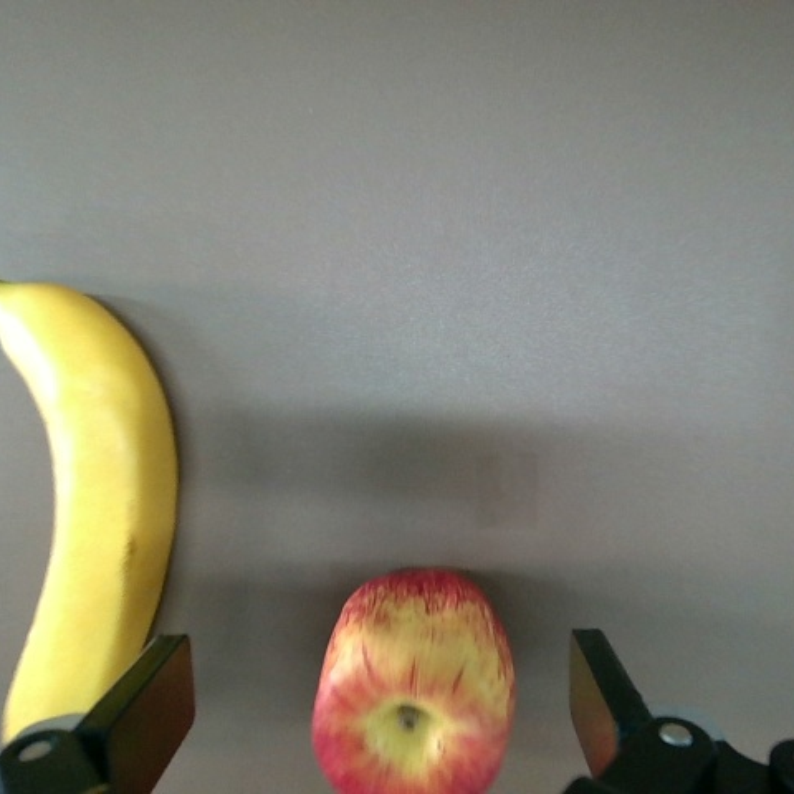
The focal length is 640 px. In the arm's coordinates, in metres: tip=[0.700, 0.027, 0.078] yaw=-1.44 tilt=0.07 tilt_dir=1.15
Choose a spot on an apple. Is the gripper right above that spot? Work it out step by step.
Apple: at (412, 688)
Going straight down, the gripper lands at: (405, 576)
Gap right in the picture ≈ 0.004 m
Gap up in the picture ≈ -0.026 m
Picture right, in the arm's axes = (cos(yaw), sin(yaw)) = (cos(-1.44), sin(-1.44)) = (0.130, -0.991)
Picture up, in the arm's axes = (-sin(yaw), cos(yaw)) = (0.991, 0.130)
Move = gap right × picture right + gap up × picture up = 0.004 × (0.130, -0.991) + (-0.026) × (0.991, 0.130) = (-0.025, -0.007) m
New position = tip + move = (0.700, 0.027) + (-0.025, -0.007) = (0.675, 0.020) m
Distance to move = √((-0.025)² + (-0.007)²) = 0.026 m
Lined up (within 0.02 m)? 0.026 ≥ 0.02, so no
